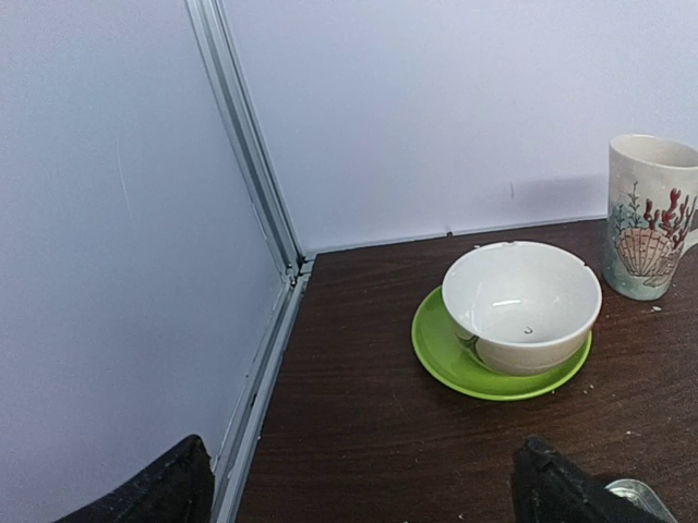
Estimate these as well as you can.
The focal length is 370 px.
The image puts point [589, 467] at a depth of 182 mm.
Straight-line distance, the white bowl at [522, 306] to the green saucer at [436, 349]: 83 mm.
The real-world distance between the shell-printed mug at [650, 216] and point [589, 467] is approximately 200 mm.
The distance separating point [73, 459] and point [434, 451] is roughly 233 mm.
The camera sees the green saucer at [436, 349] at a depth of 290 mm.
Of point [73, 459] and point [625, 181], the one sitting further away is point [625, 181].
